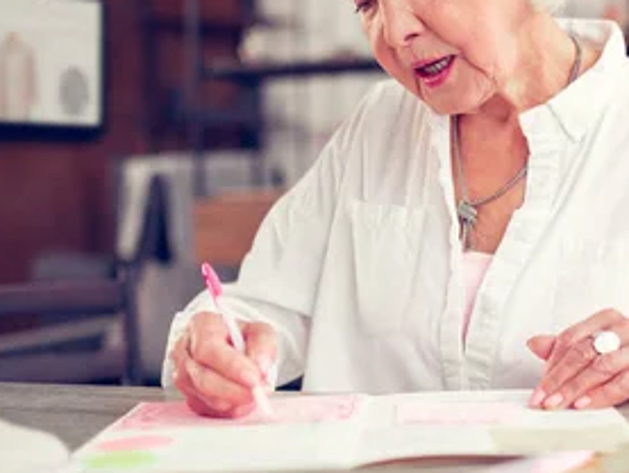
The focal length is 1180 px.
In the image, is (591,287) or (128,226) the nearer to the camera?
(591,287)

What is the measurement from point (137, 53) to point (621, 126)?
18.1ft

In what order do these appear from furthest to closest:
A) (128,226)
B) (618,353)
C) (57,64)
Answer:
(57,64) > (128,226) > (618,353)

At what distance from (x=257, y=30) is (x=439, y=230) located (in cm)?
532

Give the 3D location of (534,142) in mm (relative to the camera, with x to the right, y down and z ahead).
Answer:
(271, -116, 1432)

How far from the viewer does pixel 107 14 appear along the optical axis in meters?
6.52

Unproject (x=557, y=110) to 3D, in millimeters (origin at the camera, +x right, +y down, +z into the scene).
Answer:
(300, -156, 1434)

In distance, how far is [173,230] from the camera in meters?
4.69

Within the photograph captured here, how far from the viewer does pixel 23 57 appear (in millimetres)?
6074

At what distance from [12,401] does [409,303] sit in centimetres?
49

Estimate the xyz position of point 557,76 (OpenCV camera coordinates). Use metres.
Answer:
(0.31, -0.21, 1.48)

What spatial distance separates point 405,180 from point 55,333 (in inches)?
76.6

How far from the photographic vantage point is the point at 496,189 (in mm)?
1483

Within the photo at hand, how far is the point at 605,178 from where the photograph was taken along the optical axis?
141 centimetres

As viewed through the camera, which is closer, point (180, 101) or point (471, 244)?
point (471, 244)

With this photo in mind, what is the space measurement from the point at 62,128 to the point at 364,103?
483cm

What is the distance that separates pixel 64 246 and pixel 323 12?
2.29m

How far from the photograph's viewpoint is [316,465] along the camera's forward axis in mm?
849

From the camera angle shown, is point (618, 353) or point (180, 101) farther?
point (180, 101)

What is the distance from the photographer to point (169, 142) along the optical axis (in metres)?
6.93

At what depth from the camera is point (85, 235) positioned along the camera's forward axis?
6.50m

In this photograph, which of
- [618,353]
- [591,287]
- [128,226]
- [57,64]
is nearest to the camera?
[618,353]

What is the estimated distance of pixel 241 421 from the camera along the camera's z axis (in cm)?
104
